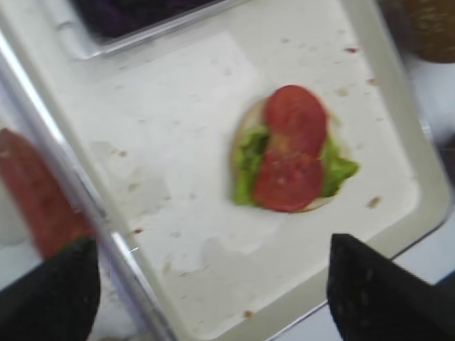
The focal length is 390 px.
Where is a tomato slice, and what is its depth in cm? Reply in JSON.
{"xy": [295, 115], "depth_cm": 26.9}
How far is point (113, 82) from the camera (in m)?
0.262
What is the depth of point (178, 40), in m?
0.274
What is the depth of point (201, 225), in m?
0.284
